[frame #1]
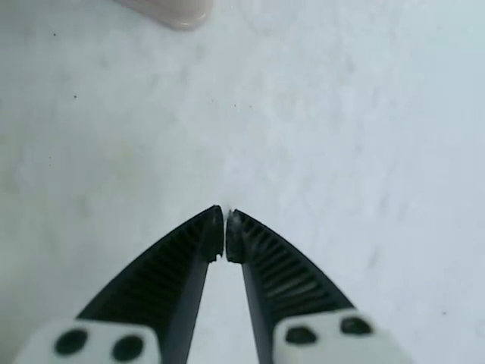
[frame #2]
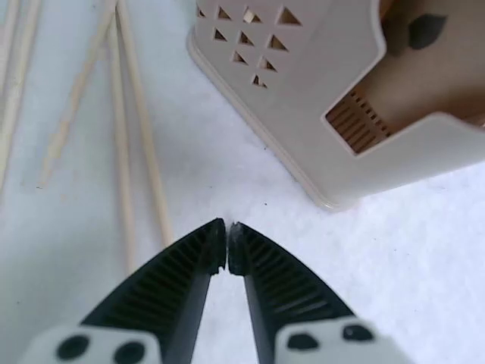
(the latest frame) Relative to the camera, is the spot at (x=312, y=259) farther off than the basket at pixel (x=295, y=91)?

Yes.

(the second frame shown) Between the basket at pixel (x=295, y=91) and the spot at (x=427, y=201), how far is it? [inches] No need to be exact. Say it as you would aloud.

Five inches.

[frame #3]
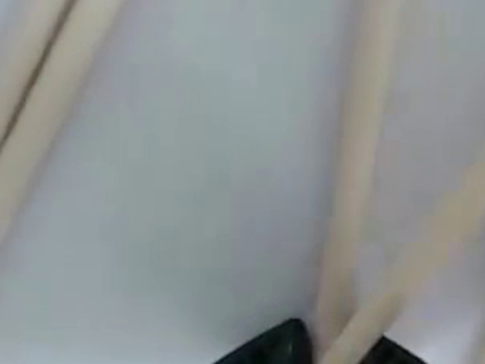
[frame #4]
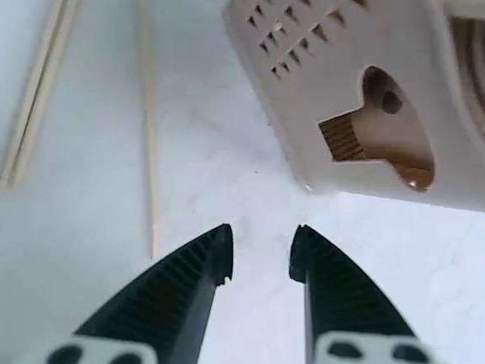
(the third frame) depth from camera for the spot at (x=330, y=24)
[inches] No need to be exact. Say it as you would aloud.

Four inches.

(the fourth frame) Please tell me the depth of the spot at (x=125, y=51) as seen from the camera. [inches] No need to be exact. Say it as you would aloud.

Nine inches.

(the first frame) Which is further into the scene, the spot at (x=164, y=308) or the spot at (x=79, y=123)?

The spot at (x=79, y=123).

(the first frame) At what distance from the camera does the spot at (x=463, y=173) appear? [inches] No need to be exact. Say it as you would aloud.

Ten inches.

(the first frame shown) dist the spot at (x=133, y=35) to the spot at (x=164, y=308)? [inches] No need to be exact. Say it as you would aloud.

Six inches.

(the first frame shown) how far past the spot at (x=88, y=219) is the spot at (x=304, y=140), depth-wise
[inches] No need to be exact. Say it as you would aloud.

Two inches.

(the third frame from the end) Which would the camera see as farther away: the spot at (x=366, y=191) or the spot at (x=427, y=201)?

The spot at (x=427, y=201).

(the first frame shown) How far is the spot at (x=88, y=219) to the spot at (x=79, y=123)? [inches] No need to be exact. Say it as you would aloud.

Two inches.

